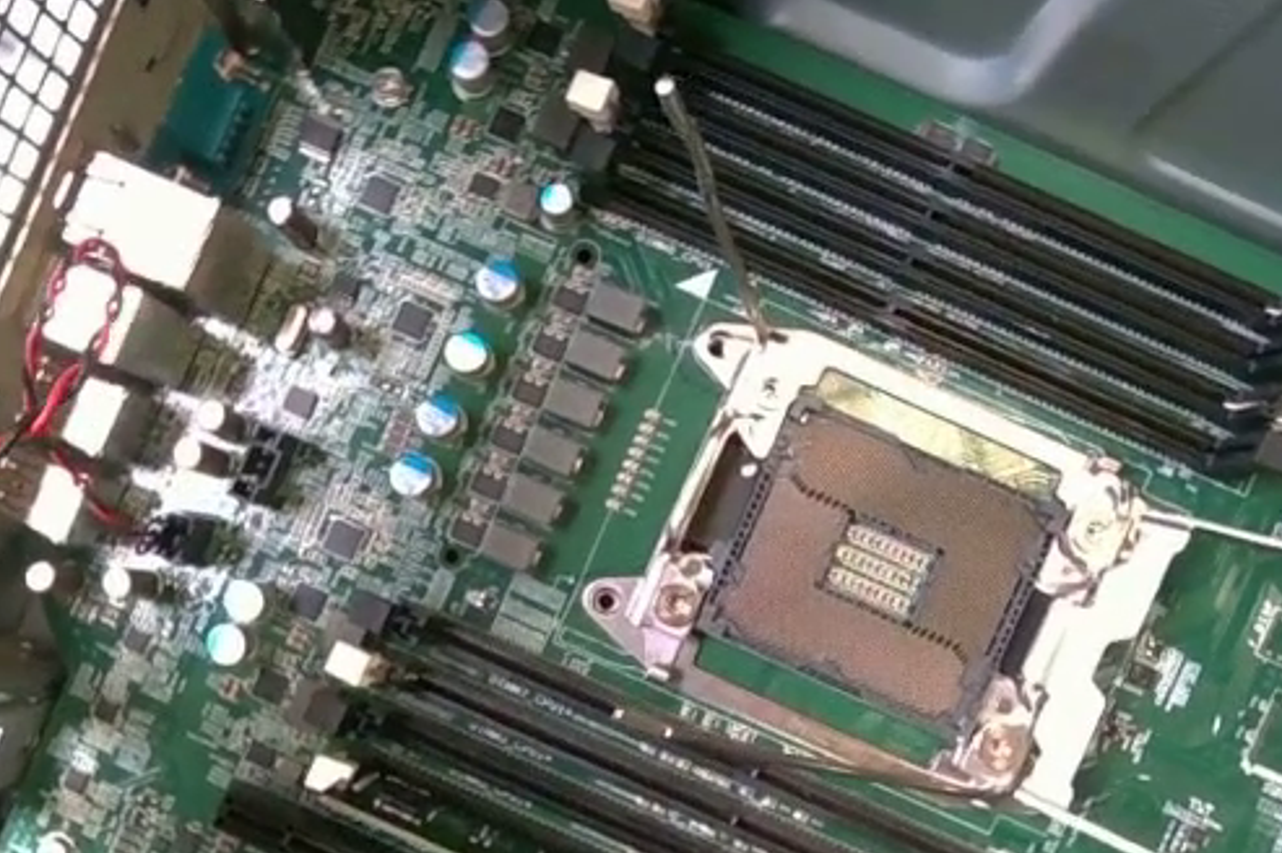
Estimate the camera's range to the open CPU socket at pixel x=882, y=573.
about 0.21 m
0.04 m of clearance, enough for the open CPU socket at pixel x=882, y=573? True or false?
false
